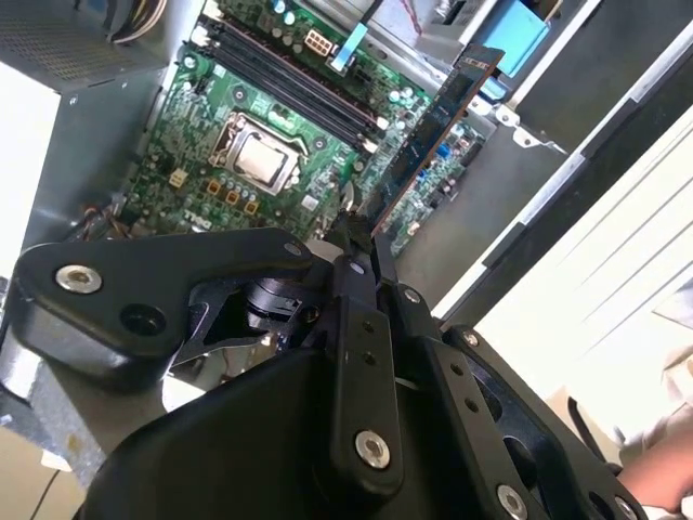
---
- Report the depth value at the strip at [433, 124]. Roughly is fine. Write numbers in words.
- fifteen centimetres
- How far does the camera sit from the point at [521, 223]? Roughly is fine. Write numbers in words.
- twenty-four centimetres
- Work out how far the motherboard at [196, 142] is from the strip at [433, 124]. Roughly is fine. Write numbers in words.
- twenty-seven centimetres
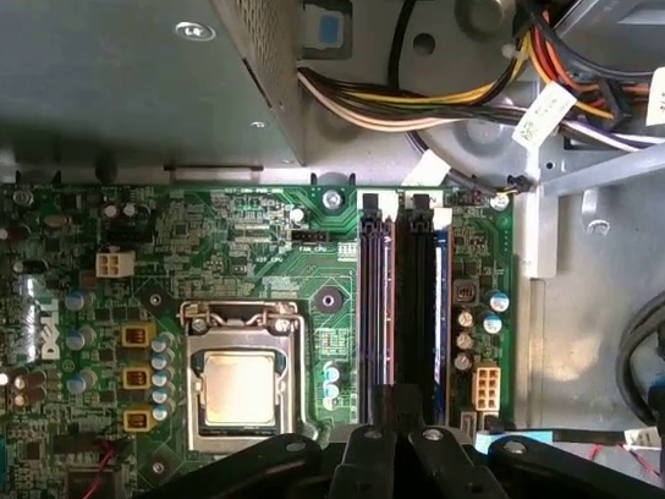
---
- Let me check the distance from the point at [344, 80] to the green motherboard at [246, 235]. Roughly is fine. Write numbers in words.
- eight centimetres
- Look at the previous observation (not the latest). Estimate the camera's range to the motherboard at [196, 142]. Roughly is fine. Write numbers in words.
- thirty-six centimetres
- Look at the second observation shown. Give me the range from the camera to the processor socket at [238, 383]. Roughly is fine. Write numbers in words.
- twenty-one centimetres
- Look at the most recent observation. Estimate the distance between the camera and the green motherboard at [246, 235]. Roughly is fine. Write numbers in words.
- twenty-one centimetres
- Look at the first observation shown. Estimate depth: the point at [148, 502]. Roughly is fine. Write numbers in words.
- five centimetres
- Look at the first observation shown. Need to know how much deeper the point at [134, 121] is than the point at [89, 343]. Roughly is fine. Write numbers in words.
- twenty-seven centimetres
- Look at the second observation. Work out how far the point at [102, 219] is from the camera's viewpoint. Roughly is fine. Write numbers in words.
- twenty-one centimetres
